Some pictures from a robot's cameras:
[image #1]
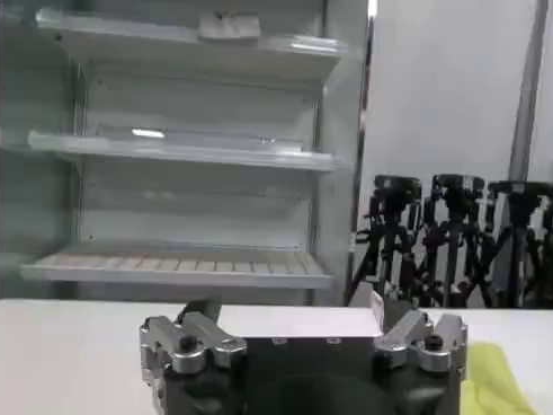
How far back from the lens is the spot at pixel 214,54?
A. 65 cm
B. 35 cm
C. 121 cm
C
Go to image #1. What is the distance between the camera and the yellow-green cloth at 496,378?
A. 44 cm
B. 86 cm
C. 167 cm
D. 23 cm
A
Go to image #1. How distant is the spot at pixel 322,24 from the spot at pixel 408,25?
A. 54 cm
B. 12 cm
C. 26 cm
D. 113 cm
A
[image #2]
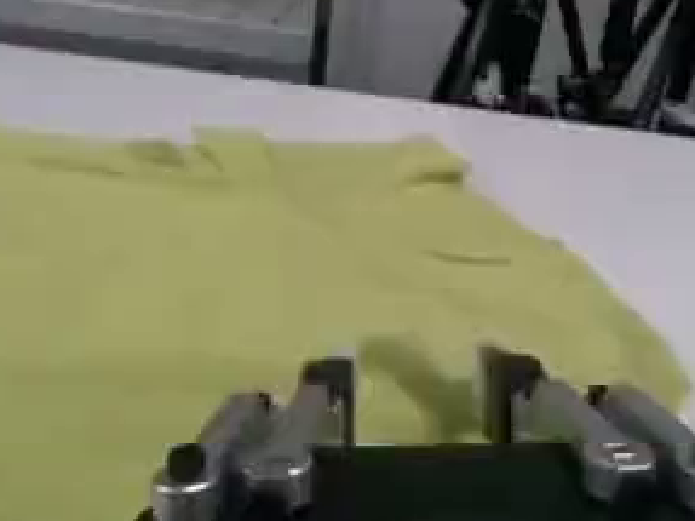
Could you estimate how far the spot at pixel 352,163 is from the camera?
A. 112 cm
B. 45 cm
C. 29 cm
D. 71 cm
B
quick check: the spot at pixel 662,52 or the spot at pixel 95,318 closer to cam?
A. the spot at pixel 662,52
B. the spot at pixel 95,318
B
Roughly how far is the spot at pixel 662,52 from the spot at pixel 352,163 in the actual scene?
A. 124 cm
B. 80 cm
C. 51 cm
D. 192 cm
B
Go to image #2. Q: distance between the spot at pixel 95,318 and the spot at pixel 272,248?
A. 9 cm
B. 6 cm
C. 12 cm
A
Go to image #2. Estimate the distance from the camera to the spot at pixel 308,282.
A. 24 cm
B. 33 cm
B
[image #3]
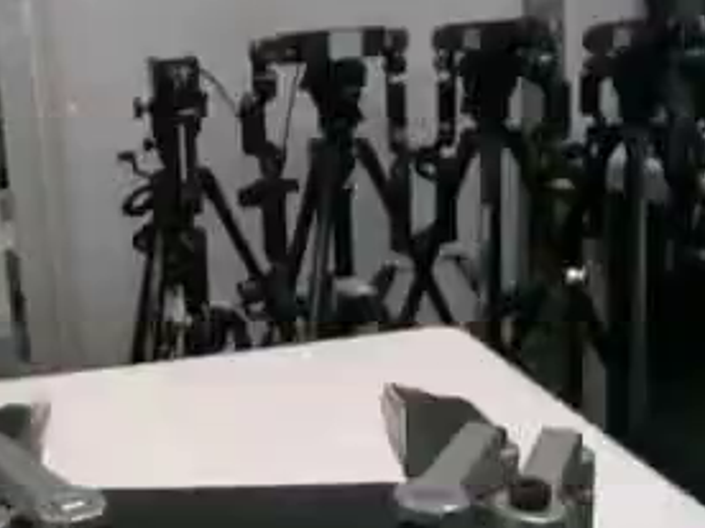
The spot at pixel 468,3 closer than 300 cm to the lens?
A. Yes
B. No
A
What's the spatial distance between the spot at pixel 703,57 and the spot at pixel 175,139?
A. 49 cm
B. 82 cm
B
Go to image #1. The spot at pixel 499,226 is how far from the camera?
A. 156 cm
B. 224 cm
A
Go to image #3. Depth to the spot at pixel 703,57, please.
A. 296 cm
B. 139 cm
B
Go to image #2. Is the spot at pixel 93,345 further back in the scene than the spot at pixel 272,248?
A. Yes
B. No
B
